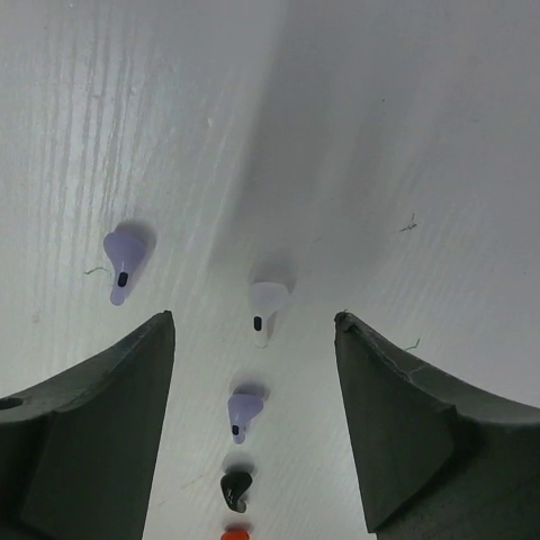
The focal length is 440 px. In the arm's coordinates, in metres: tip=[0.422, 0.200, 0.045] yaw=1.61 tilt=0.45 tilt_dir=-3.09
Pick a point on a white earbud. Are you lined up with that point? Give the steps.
White earbud: at (263, 307)
Where the gripper would land: (255, 279)
Gap right in the image ≈ 0.004 m
Gap up in the image ≈ -0.012 m
Image right, in the arm's axes = (cos(yaw), sin(yaw)) = (cos(1.61), sin(1.61)) = (-0.039, 0.999)
Image up, in the arm's axes = (-sin(yaw), cos(yaw)) = (-0.999, -0.039)
Move = gap right × image right + gap up × image up = 0.004 × (-0.039, 0.999) + (-0.012) × (-0.999, -0.039) = (0.012, 0.004) m
New position = tip + move = (0.422, 0.200) + (0.012, 0.004) = (0.434, 0.204) m
Length of the move = √(0.012² + 0.004²) = 0.013 m
Lined up (within 0.02 m)? 0.013 < 0.02, so yes
